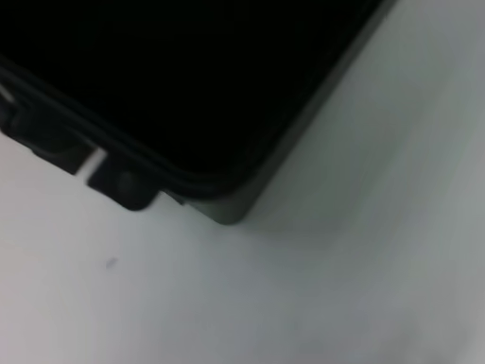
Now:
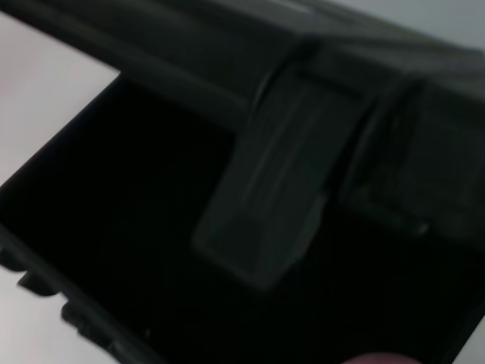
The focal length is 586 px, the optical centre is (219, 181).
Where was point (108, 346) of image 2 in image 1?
out of view
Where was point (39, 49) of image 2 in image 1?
out of view
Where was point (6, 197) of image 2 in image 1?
out of view
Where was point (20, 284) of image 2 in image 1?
out of view
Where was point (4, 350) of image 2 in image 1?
out of view
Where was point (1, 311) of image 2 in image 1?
out of view
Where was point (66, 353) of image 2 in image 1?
out of view
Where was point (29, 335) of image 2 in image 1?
out of view
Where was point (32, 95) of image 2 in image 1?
out of view
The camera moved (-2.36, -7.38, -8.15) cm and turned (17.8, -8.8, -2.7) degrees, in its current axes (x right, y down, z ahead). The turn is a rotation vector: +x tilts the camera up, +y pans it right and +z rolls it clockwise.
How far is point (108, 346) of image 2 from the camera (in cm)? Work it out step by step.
Match in image 1: out of view, so can't triangulate
Estimated depth ~ 36.3 cm
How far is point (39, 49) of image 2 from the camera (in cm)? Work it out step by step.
Match in image 1: out of view, so can't triangulate
Estimated depth ~ 58.3 cm
